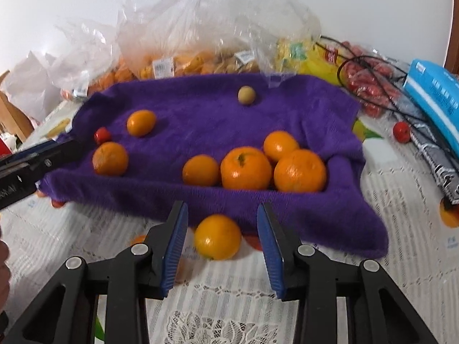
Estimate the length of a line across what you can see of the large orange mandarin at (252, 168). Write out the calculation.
Physical size ≈ 4.2 cm
Edges: (220, 167), (271, 169)
Apparent size = sqrt((271 - 220)^2 + (169 - 167)^2) = 51 px
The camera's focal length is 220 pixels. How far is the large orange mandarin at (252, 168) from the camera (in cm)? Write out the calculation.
Distance from the camera = focal length * physical size / apparent size = 220 * 4.2 / 51 = 18.1 cm
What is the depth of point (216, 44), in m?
0.35
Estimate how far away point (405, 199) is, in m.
0.16
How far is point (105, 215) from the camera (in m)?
0.20
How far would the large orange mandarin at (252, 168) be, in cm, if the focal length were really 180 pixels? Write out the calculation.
Distance from the camera = focal length * physical size / apparent size = 180 * 4.2 / 51 = 14.8 cm
